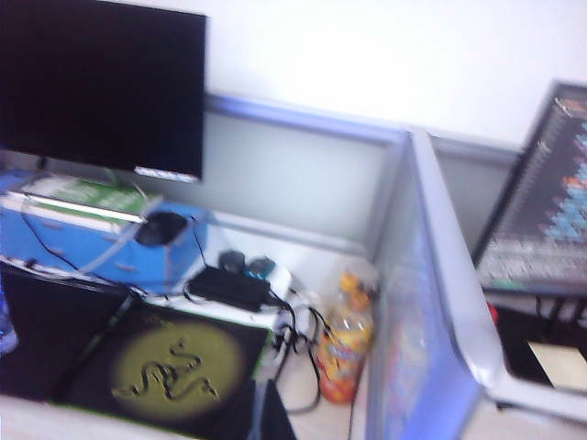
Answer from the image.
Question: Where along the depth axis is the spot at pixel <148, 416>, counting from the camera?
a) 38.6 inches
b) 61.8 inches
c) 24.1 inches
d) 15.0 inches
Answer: c

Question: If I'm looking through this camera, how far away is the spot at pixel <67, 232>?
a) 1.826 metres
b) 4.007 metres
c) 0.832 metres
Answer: c

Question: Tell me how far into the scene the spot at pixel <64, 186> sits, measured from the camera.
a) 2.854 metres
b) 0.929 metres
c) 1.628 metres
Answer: b

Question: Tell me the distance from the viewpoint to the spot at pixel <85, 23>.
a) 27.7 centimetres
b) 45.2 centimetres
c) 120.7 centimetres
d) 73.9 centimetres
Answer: d

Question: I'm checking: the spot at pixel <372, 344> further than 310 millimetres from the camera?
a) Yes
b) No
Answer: a

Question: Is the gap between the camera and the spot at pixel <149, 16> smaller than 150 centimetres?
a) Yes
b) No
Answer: a

